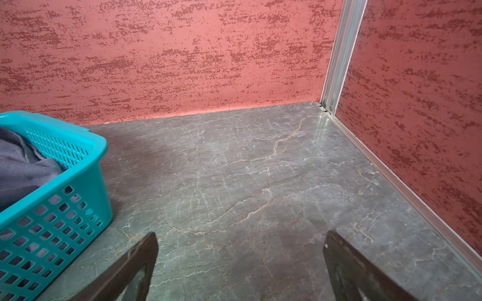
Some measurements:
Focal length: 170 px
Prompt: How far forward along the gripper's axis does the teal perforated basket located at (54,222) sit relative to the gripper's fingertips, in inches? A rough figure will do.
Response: That'd be 2 inches.

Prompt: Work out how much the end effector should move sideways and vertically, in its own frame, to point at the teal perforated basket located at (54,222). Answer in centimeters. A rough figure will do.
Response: Shift 18 centimeters to the left and 5 centimeters down.

